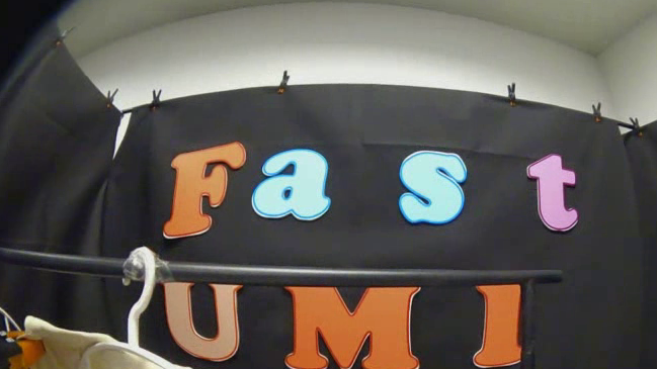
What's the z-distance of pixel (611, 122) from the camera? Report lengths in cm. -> 97.1 centimeters.
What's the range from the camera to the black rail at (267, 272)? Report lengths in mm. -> 292 millimeters.
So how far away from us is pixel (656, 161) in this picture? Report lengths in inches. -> 31.0 inches.
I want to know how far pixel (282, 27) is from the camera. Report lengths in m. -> 1.452 meters.
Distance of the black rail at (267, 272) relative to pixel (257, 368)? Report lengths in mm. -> 770 millimeters.
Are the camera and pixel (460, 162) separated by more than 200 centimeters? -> Nope.
